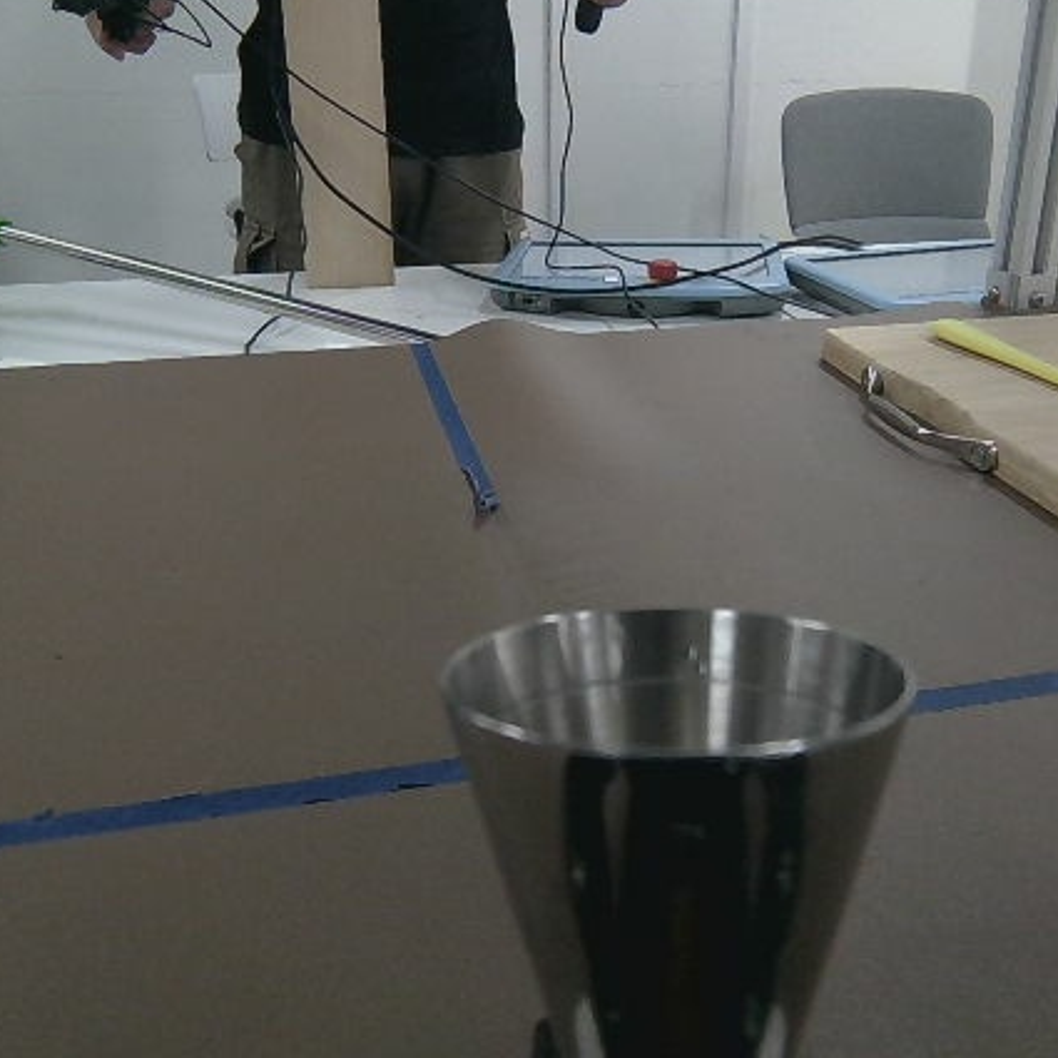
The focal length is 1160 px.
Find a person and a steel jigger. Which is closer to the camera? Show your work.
Person: pixel (456, 38), depth ≈ 154.1 cm
Steel jigger: pixel (675, 825), depth ≈ 16.1 cm
Depths: 16.1 < 154.1
Answer: steel jigger
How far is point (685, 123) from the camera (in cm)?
261.7
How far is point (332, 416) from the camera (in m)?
0.554
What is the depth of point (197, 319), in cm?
111.6
